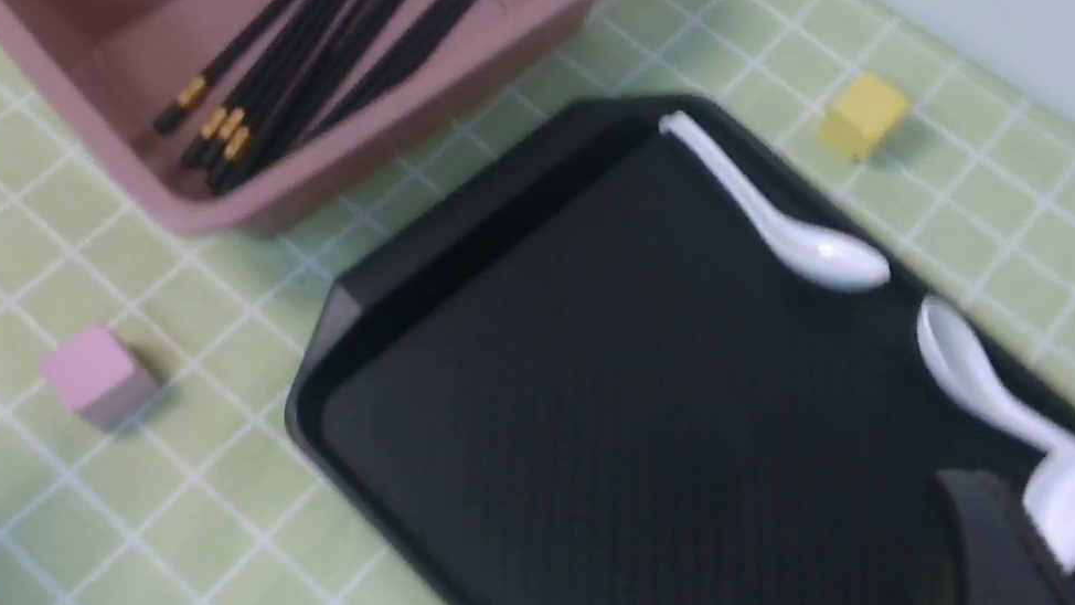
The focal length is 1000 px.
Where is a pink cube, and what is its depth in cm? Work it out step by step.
Location: (91, 379)
Opposite edges: (64, 342), (137, 419)
Size in pixels = sqrt((137 - 64)^2 + (419 - 342)^2) = 106 px
Actual size: about 5.1 cm
Depth = focal length * actual size / size in pixels = 1000 * 5.1 / 106 = 48.1 cm
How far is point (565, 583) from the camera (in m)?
0.478
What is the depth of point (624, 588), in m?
0.478
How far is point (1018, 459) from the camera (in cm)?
51.3
